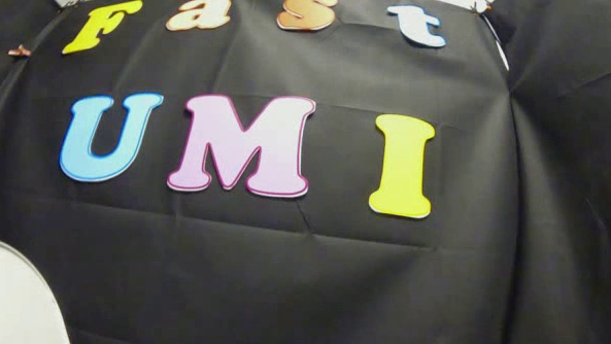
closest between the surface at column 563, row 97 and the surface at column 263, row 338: the surface at column 263, row 338
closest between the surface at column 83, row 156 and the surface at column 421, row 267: the surface at column 421, row 267
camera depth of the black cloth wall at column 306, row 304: 691mm
